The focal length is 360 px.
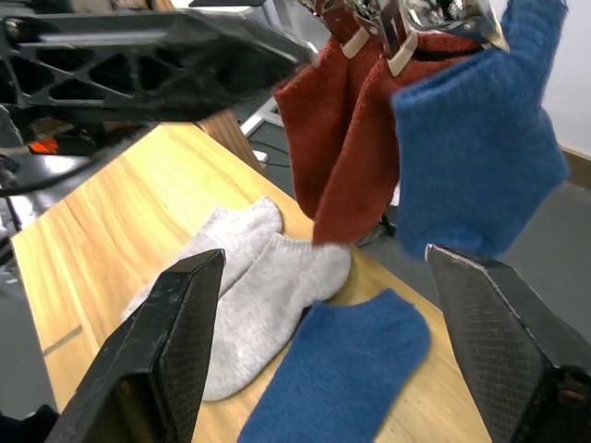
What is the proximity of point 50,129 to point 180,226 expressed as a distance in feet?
0.939

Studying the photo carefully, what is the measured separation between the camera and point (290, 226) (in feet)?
1.104

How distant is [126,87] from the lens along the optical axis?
105 mm

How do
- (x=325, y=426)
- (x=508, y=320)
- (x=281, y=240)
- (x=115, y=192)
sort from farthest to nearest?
(x=115, y=192) → (x=281, y=240) → (x=325, y=426) → (x=508, y=320)

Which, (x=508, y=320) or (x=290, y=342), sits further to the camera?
(x=290, y=342)

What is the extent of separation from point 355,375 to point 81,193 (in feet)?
1.536

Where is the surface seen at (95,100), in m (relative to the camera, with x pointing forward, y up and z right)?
(0.107, 0.036, -0.059)

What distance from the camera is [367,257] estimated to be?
0.292m

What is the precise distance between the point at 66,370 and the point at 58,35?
345mm

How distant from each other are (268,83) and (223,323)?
23.4 cm

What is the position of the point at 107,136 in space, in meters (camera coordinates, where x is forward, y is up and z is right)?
(0.128, 0.030, -0.066)

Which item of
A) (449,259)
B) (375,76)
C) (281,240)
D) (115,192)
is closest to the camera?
(449,259)

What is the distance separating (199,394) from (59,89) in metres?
0.094

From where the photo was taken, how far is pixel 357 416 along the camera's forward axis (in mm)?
229

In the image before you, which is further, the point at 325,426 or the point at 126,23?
the point at 325,426

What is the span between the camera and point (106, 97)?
106 mm

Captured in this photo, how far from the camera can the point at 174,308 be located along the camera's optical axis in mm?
69

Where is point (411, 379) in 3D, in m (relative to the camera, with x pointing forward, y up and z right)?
(0.239, -0.105, 0.079)

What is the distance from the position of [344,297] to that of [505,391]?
0.706 feet

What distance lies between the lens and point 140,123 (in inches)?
4.54

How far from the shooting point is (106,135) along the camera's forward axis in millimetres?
128

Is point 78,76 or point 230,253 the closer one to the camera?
point 78,76

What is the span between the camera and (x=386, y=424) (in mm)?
229
